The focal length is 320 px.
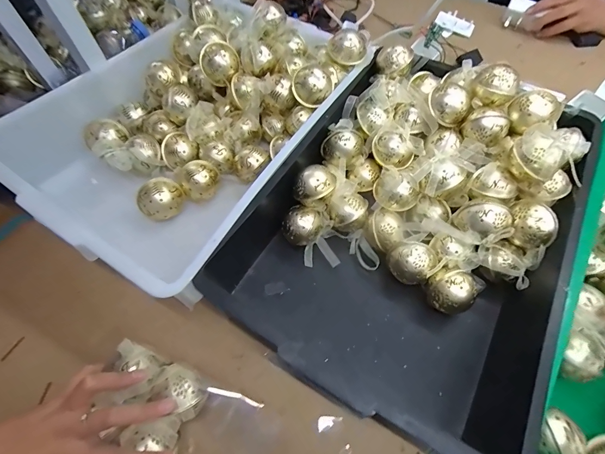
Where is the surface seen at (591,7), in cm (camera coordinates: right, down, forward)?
(59.1, -44.9, 64.9)

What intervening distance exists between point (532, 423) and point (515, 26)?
831mm

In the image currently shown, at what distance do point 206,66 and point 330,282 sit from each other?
377 mm

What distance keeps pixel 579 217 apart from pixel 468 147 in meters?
0.149

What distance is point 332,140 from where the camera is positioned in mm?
437

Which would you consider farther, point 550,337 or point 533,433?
point 550,337

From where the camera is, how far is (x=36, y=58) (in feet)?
2.058

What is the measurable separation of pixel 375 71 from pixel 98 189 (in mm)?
456

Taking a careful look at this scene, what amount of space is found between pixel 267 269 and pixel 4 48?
62.4 cm

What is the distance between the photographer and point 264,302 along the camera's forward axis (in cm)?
41.3

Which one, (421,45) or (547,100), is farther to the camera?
(421,45)

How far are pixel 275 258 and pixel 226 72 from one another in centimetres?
29.3

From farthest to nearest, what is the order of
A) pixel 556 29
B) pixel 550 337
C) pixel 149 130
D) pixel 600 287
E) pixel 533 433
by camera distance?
pixel 556 29 → pixel 149 130 → pixel 600 287 → pixel 550 337 → pixel 533 433

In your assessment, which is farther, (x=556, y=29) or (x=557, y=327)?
(x=556, y=29)

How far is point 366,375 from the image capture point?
0.370 m

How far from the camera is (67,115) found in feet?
1.453

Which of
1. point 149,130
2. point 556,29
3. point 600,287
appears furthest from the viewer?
point 556,29

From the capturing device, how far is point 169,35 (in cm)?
53.5

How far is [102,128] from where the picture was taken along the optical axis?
46.7cm

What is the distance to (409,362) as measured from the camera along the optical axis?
1.248 ft

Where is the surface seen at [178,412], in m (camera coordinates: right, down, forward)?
(-0.122, 0.183, 0.312)

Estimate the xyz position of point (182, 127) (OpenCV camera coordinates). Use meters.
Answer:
(-0.183, -0.152, 0.485)

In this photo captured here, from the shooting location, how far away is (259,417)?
359 mm
